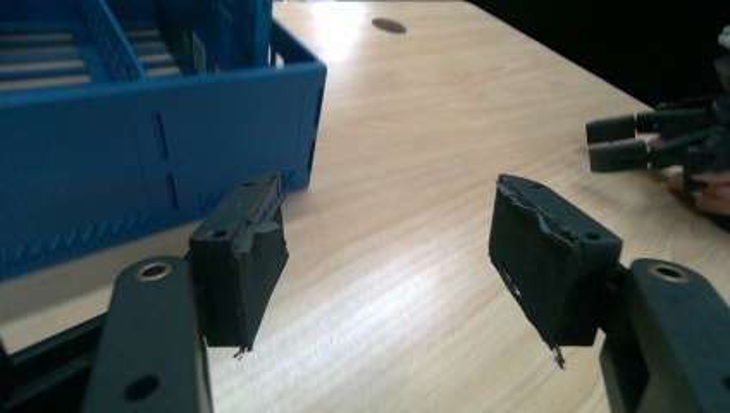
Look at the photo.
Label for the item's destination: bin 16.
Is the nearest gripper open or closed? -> It's open.
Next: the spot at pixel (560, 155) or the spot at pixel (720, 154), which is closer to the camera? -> spot at pixel (720, 154)
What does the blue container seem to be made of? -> Plastic.
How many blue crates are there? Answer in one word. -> One
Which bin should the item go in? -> Bin 16.
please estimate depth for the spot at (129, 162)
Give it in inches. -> 6.6
